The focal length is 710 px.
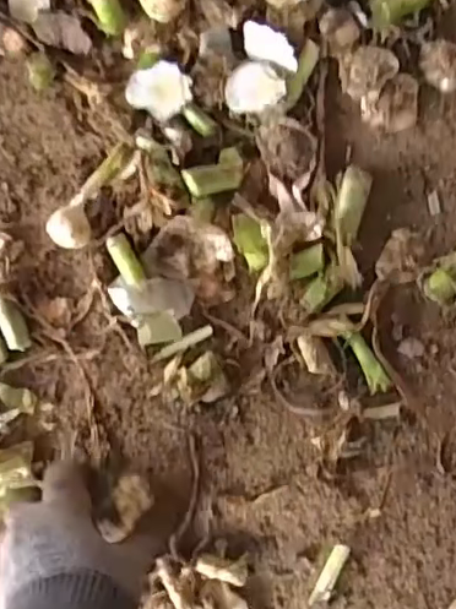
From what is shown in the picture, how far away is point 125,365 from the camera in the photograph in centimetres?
47.3

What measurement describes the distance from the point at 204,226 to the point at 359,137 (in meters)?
0.118

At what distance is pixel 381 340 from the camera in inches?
17.97

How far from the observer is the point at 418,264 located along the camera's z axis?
18.07 inches

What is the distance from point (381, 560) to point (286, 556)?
0.208 ft

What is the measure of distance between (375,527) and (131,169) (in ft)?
0.923

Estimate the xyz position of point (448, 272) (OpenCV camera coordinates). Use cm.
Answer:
(13.9, -2.0, 44.5)

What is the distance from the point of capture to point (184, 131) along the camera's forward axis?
457 mm

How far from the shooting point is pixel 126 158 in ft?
1.518

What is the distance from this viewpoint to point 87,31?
0.469m

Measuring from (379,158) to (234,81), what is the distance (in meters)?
0.105

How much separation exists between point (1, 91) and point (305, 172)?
20.8cm

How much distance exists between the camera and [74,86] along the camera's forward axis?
1.564 feet

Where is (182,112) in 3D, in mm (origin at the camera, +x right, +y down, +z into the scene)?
(-28, -121, 458)

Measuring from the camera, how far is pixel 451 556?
0.455 m

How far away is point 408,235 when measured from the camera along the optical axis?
0.461 metres

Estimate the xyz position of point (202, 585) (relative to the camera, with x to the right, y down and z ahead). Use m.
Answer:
(-0.017, 0.187, 0.464)

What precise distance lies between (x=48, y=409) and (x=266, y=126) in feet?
0.767
